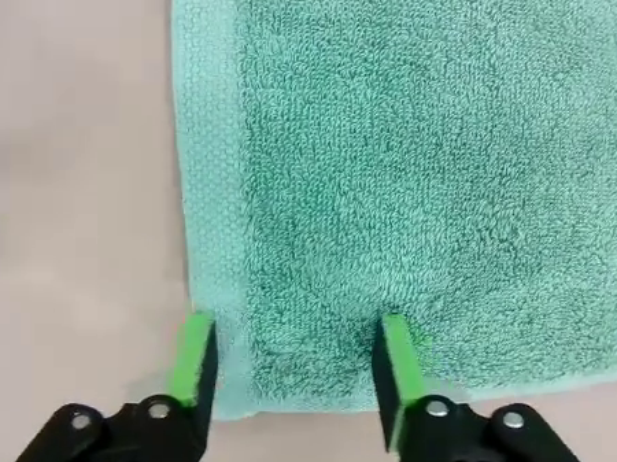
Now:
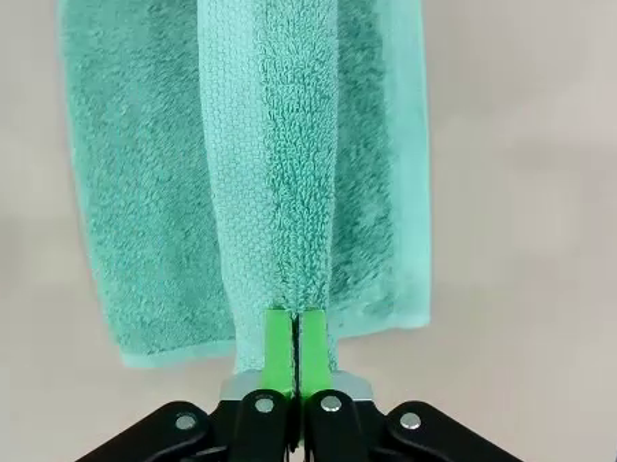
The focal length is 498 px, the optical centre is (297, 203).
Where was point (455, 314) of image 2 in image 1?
out of view
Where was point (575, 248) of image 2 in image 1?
out of view
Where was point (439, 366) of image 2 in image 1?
out of view
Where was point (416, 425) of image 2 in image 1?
on the gripper
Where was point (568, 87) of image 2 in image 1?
out of view
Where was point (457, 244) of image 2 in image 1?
out of view
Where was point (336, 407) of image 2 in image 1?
on the gripper
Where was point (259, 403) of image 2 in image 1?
on the gripper
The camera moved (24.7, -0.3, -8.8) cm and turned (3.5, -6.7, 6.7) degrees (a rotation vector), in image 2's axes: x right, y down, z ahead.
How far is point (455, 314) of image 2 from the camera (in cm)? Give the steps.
Same point in image 1: out of view, so can't triangulate
Depth ≈ 22.2 cm
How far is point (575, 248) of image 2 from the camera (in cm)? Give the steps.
Same point in image 1: out of view, so can't triangulate
Depth ≈ 21.3 cm
